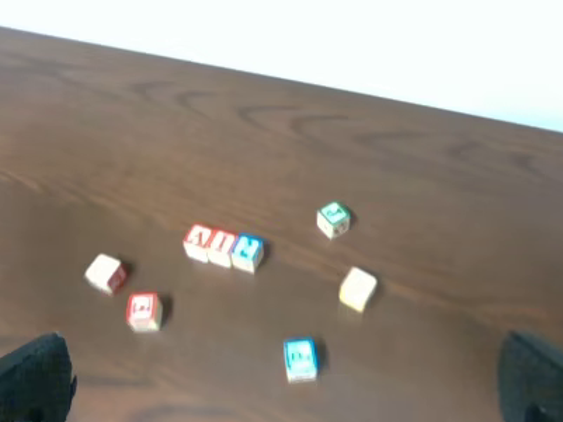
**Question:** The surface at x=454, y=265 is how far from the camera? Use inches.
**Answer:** 21.9 inches

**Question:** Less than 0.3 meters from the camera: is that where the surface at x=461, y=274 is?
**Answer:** no

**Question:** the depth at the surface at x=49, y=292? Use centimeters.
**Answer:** 55.0 centimeters

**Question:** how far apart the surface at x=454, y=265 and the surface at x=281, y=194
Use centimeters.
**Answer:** 24.0 centimeters

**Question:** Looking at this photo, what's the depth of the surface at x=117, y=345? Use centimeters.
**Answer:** 50.8 centimeters

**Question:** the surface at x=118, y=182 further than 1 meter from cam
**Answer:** no

